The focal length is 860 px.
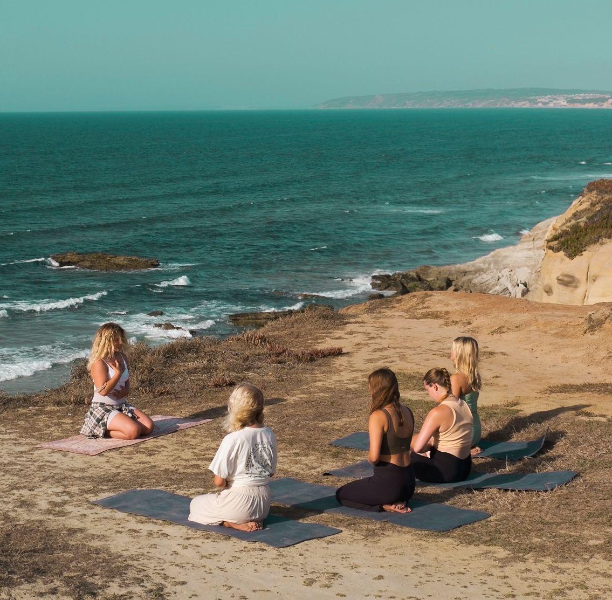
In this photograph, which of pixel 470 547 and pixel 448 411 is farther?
pixel 448 411

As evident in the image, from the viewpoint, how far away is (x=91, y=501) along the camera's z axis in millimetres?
9107

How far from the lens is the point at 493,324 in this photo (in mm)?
19723

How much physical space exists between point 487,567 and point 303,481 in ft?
9.60

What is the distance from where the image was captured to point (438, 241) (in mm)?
51116

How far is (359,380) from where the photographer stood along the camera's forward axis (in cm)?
1514

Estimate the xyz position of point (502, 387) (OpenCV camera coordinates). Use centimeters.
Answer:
(336, 150, 1471)

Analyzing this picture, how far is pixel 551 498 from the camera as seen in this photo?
352 inches

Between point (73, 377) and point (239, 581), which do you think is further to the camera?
point (73, 377)

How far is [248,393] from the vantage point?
793 centimetres

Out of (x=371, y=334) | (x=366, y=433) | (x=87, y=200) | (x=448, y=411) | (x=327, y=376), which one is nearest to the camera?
(x=448, y=411)

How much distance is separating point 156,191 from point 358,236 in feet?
80.3

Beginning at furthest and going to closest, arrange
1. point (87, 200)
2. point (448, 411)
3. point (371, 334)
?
point (87, 200) > point (371, 334) > point (448, 411)

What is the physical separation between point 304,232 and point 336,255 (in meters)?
6.76

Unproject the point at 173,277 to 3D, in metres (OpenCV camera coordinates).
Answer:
(-6.29, -1.05, 40.63)

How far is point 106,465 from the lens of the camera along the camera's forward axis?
419 inches

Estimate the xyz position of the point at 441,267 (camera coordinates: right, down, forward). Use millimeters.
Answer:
(6304, -1527, 39803)

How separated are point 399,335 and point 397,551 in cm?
1161

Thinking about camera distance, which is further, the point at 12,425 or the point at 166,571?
the point at 12,425

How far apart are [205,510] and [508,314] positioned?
13588 mm

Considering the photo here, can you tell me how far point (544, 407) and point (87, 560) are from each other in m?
8.03

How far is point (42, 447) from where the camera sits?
11445mm

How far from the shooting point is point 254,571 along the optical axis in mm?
7201
